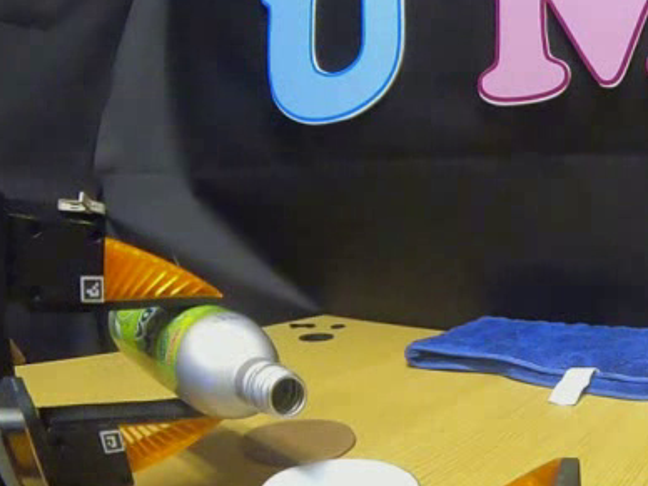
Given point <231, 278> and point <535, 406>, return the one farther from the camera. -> Point <231, 278>
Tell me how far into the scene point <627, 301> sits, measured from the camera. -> Roughly 575 mm
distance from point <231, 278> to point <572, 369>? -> Roughly 768 mm
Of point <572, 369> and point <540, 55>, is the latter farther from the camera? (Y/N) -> Y
